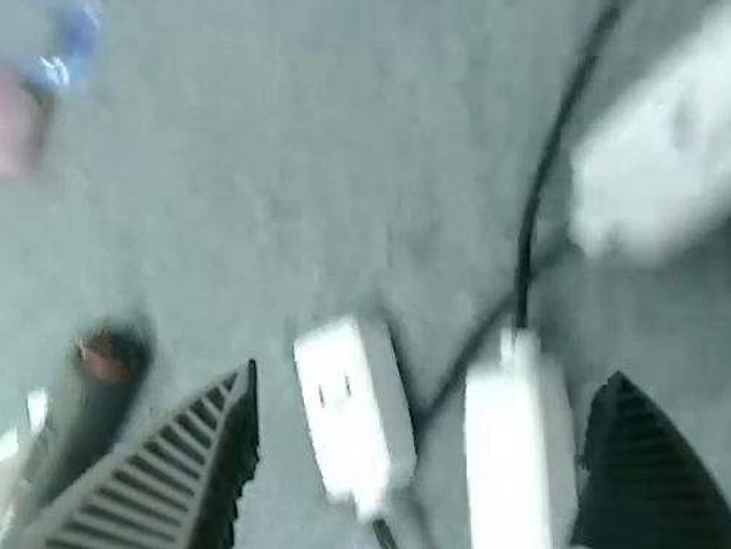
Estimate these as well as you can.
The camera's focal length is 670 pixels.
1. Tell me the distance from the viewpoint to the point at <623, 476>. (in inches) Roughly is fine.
4 in
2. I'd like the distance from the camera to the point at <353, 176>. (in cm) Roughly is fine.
25 cm
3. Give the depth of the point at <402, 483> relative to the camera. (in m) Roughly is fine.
0.23 m
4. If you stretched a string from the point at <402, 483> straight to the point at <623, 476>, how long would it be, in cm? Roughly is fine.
14 cm
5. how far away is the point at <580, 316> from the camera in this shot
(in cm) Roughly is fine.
20 cm
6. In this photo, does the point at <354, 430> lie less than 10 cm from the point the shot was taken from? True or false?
False
